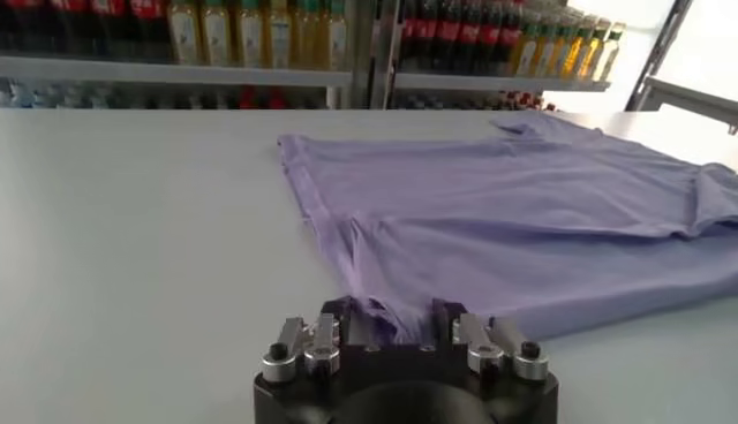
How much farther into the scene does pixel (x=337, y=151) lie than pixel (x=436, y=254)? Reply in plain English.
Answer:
5.0 inches.
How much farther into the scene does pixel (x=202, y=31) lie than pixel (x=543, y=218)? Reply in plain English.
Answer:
20.9 inches.
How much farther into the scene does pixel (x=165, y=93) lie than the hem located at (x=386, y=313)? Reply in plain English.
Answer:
33.3 inches.
